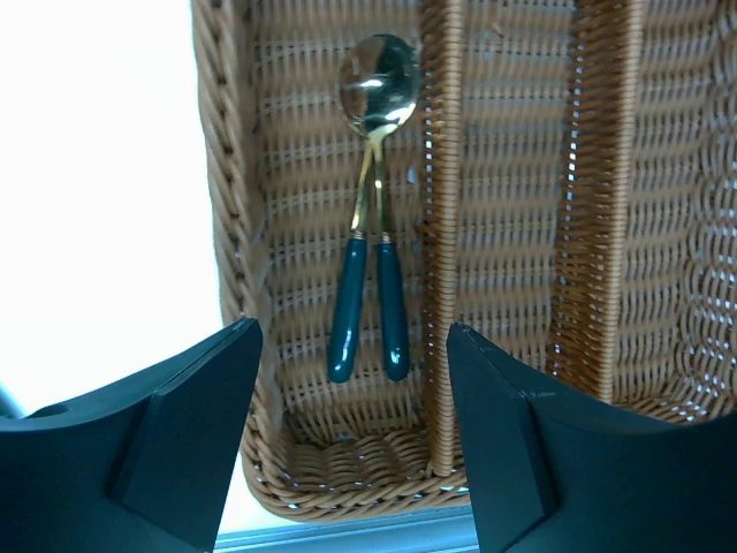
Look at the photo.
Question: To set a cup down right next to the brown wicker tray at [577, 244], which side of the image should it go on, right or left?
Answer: right

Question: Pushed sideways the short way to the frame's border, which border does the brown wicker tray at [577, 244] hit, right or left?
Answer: right

